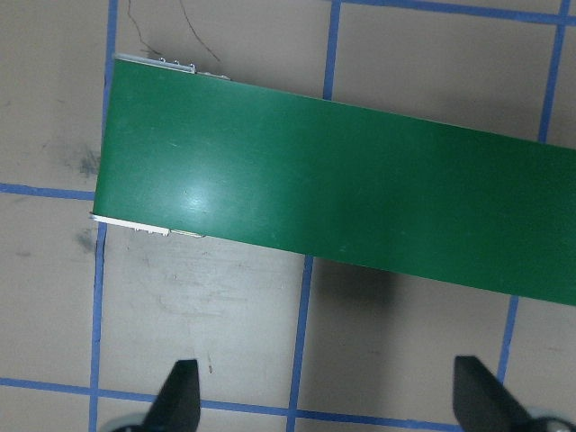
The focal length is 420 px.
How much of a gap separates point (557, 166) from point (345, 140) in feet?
0.68

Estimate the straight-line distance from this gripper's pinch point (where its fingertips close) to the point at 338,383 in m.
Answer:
0.37

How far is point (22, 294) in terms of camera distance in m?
0.49

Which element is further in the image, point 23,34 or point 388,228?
point 23,34

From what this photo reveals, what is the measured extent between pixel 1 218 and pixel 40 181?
0.215 feet

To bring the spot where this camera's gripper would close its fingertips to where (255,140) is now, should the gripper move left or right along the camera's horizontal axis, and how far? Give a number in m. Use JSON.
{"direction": "left", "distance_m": 0.047}

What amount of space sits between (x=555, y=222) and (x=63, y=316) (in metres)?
0.55

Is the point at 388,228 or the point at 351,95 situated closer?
the point at 388,228

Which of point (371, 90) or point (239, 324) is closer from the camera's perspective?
point (371, 90)

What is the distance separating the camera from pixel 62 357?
497mm

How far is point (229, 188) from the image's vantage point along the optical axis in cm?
40.5

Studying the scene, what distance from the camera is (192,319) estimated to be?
0.49 metres

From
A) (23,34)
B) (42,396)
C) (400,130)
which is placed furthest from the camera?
(42,396)

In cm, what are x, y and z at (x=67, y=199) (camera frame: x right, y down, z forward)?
(-25.7, -1.8, 47.7)

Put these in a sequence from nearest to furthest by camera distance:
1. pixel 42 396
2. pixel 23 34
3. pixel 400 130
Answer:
pixel 400 130
pixel 23 34
pixel 42 396

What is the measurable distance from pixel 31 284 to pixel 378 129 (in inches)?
16.98

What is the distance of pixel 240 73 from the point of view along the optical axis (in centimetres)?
45.9

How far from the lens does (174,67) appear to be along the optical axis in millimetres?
392

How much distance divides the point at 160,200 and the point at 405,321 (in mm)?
306

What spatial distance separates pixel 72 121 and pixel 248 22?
0.23 m

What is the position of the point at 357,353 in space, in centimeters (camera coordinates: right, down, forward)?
(7.8, 16.3, 49.1)

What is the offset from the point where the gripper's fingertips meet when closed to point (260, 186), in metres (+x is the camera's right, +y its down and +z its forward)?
(-0.042, -0.086, 0.244)

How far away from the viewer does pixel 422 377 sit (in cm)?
49.4

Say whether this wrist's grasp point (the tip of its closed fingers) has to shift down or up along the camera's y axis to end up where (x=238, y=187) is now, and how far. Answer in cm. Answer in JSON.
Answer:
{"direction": "up", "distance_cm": 8.5}

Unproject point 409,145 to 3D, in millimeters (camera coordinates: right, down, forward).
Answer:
(113, -67, 399)

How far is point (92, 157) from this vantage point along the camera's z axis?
471mm

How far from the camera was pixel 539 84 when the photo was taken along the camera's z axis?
1.496ft
